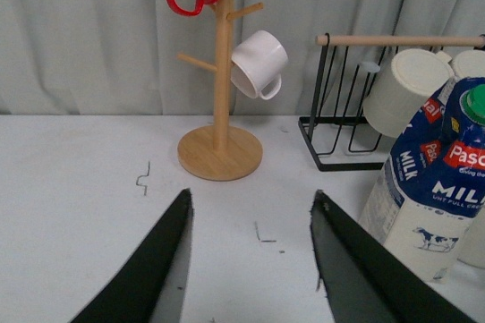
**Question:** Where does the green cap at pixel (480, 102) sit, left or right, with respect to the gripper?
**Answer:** right

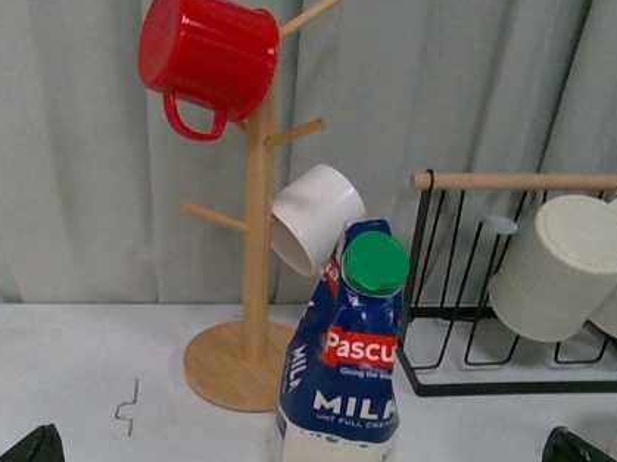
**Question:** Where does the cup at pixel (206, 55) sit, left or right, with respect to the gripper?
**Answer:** left

